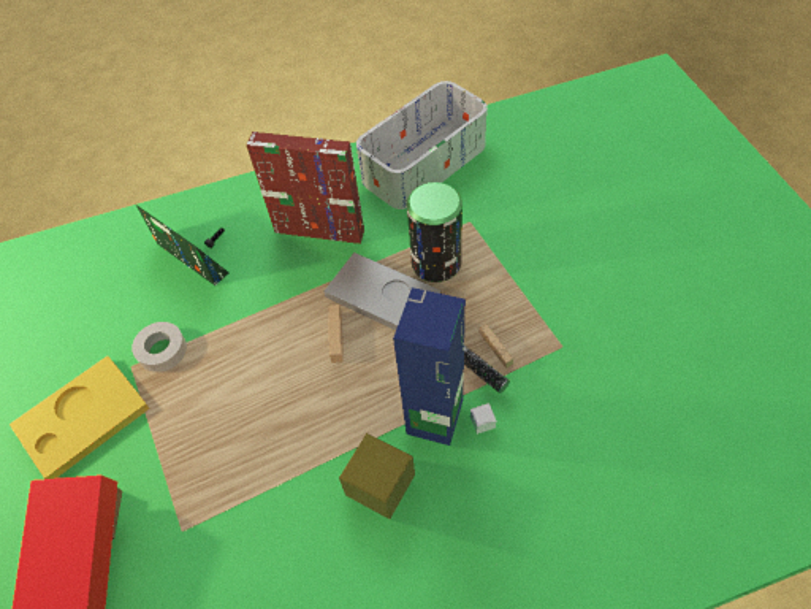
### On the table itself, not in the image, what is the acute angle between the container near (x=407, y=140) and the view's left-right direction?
Approximately 44 degrees

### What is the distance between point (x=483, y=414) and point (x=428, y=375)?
Approximately 148 mm

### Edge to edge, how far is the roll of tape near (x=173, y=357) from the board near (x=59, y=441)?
Approximately 23 mm

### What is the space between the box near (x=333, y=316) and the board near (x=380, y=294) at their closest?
Approximately 10 mm

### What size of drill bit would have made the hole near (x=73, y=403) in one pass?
Approximately 45 mm

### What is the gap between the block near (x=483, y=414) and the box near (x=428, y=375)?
Approximately 13 mm

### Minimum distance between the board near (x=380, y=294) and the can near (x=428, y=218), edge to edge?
Approximately 10 mm

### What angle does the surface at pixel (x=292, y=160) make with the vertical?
Approximately 0 degrees

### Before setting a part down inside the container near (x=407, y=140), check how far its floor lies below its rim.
Approximately 66 mm

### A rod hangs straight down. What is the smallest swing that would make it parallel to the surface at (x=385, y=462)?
Approximately 90 degrees

